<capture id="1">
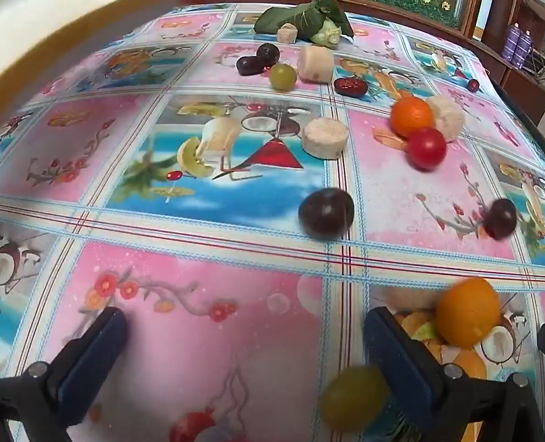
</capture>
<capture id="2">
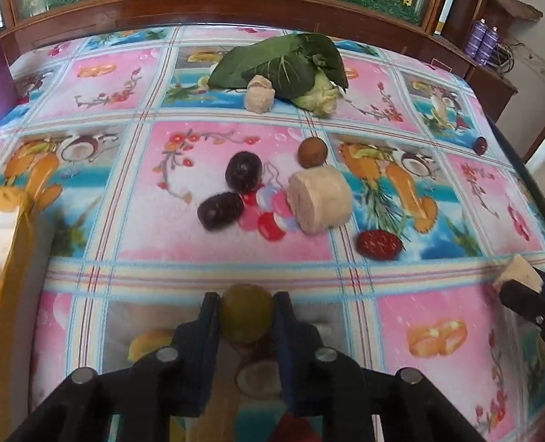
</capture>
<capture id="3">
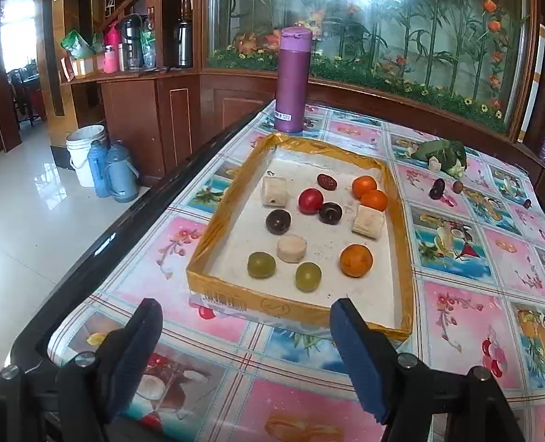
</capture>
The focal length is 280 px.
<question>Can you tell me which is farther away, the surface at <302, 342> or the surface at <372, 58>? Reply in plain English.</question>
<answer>The surface at <372, 58> is the more distant one.</answer>
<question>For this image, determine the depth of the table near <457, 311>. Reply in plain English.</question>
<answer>It's roughly 0.241 meters from the lens.</answer>
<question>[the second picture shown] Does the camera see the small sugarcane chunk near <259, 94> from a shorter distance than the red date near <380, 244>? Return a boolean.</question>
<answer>false</answer>
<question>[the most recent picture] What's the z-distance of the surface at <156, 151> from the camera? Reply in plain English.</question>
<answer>1.507 meters or so.</answer>
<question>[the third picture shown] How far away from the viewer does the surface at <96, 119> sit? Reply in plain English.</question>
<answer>Close to 1.722 meters.</answer>
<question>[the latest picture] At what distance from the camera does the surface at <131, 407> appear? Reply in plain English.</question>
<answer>Estimated at 0.144 meters.</answer>
